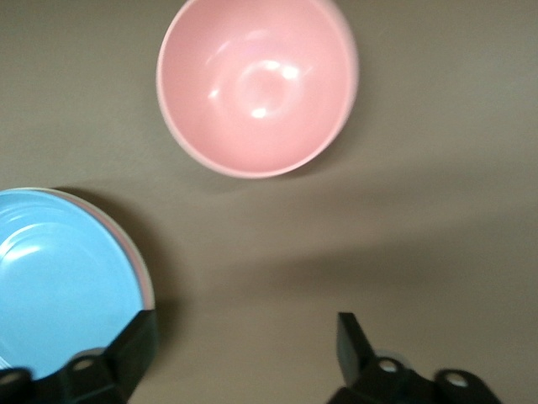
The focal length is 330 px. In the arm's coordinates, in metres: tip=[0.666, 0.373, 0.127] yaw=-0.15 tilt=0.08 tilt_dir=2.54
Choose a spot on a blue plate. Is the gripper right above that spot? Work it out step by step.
Blue plate: at (59, 278)
Spot straight below the gripper: (267, 259)
Offset right in the image ≈ -0.191 m
Offset up in the image ≈ -0.017 m
Image right, in the arm's axes = (cos(yaw), sin(yaw)) = (cos(-0.15), sin(-0.15)) = (0.989, -0.149)
Image up, in the arm's axes = (-sin(yaw), cos(yaw)) = (0.149, 0.989)
Move = offset right × image right + offset up × image up = -0.191 × (0.989, -0.149) + (-0.017) × (0.149, 0.989) = (-0.191, 0.012) m
Goal = tip + move = (0.666, 0.373) + (-0.191, 0.012) = (0.475, 0.385) m
Length of the move = √((-0.191)² + 0.012²) = 0.191 m
Lined up (within 0.02 m)? 0.191 ≥ 0.02, so no
